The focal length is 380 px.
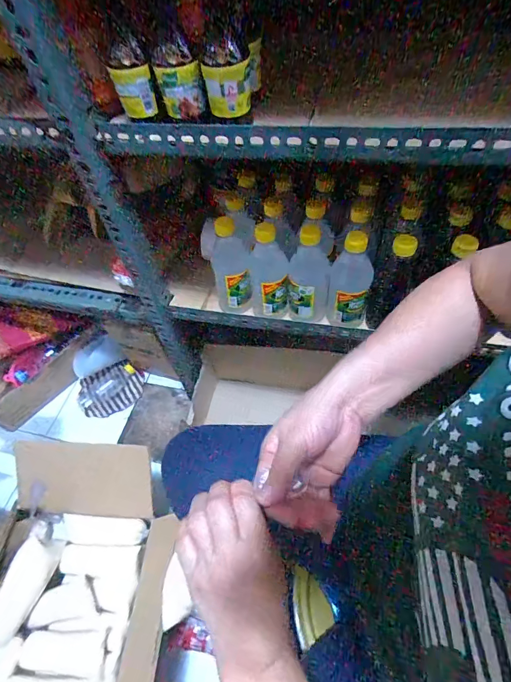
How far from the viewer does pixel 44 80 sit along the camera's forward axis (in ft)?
1.263

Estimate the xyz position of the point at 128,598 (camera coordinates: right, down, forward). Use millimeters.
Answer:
(-207, 419, 613)

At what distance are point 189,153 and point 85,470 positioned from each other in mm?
537

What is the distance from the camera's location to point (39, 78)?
38.4cm

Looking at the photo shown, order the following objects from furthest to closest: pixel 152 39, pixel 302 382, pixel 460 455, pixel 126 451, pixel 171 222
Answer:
pixel 302 382
pixel 126 451
pixel 171 222
pixel 152 39
pixel 460 455

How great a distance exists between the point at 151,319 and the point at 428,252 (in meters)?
0.484

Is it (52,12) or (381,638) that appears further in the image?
(52,12)

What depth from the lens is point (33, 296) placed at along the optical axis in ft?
2.505

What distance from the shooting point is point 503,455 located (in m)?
0.218

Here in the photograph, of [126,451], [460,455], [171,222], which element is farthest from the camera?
[126,451]

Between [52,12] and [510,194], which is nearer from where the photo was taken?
[52,12]

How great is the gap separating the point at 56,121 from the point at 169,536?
62.5 centimetres

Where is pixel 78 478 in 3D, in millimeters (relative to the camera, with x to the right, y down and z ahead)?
(-306, 238, 651)

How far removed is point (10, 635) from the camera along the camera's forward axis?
57.4 centimetres

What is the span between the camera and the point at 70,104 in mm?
401

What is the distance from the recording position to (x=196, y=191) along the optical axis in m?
0.482

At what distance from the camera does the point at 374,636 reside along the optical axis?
0.257 m

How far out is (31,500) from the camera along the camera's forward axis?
65.5 centimetres

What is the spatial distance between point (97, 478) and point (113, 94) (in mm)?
572

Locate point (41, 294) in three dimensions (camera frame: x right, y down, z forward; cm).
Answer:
(-43.2, -9.4, 76.2)

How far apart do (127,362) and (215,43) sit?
0.849 m

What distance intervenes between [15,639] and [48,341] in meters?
0.641

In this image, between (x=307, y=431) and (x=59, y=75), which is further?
(x=59, y=75)
